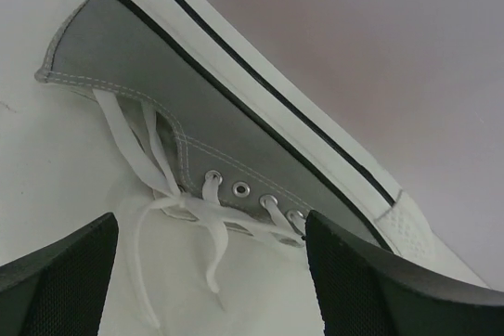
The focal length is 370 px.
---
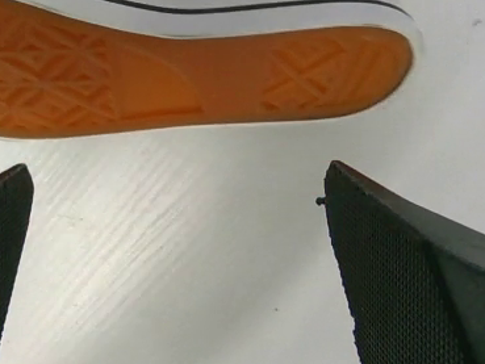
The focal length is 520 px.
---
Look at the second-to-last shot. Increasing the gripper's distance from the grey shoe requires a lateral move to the right.
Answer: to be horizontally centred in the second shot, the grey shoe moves right.
